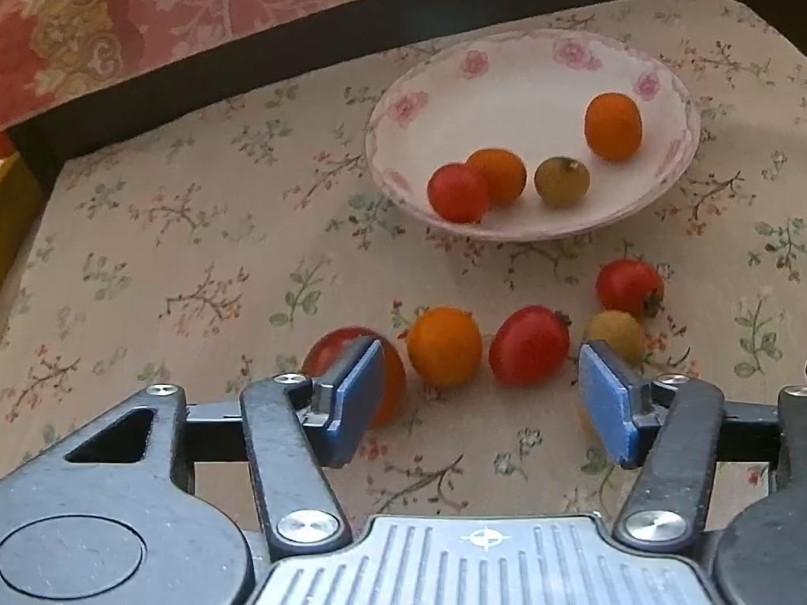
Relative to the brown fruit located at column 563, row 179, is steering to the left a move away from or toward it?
away from
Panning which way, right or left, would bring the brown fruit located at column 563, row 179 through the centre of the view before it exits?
right
